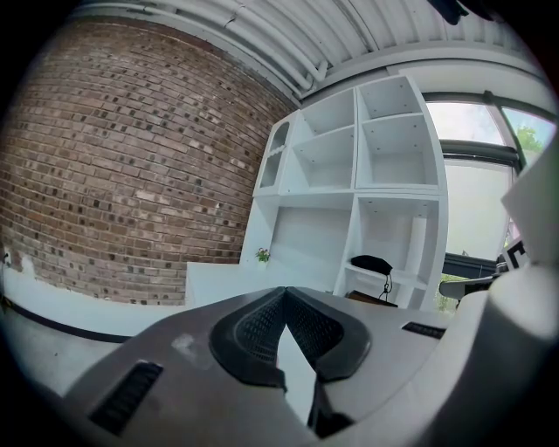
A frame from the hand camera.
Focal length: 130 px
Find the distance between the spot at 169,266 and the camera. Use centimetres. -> ~68.5cm
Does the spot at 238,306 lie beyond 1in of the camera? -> Yes
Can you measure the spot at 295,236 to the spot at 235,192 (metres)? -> ~0.559m
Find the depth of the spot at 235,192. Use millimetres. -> ~953mm
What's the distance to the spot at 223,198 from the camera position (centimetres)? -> ~89.7cm
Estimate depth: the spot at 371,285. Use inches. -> ~22.1in
